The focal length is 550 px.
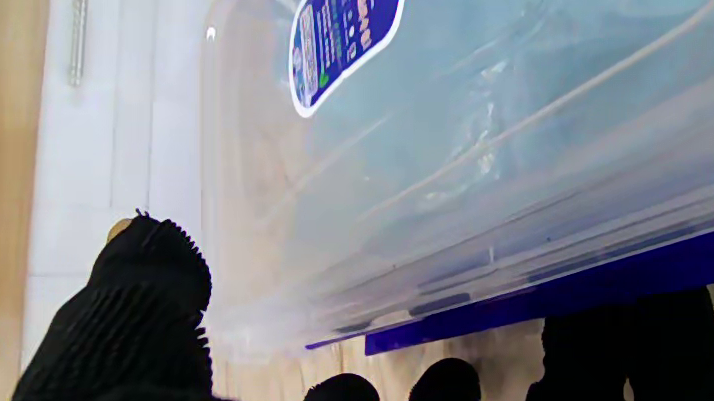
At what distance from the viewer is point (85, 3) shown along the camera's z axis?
44.3 cm

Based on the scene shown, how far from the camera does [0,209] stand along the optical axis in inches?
15.54

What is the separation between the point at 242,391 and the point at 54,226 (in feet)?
0.613

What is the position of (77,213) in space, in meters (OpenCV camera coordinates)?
(-0.204, 0.009, 0.419)

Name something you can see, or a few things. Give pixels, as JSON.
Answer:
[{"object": "blue latch", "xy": [643, 268]}]

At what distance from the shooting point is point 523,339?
0.168 meters

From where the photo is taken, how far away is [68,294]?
409 millimetres

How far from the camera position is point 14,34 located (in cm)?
41.6

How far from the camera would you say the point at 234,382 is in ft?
1.191

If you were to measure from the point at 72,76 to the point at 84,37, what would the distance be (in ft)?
0.111

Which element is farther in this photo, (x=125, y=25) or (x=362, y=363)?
(x=125, y=25)

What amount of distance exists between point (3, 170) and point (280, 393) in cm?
25.8

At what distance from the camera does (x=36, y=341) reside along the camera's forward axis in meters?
0.393

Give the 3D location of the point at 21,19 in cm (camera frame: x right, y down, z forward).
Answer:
(-24.6, -13.4, 42.0)

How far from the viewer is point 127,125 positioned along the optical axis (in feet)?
1.458

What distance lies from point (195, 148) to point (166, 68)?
0.229 ft
